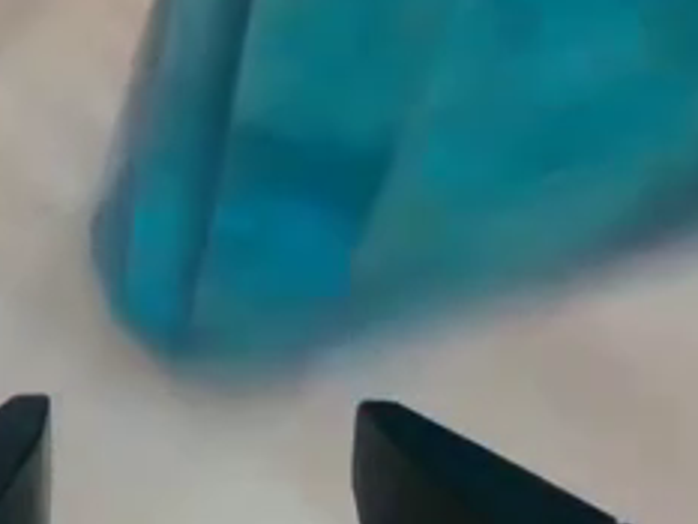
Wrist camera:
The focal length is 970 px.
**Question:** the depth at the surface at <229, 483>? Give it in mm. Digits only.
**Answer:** 193

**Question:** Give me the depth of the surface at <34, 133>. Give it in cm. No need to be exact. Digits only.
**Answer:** 20

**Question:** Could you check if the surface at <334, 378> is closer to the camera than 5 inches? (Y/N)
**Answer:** N

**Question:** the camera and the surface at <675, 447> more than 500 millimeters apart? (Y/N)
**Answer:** N

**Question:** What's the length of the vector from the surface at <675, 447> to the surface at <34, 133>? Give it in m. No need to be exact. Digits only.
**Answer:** 0.16

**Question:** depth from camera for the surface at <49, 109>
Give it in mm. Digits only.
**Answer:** 202

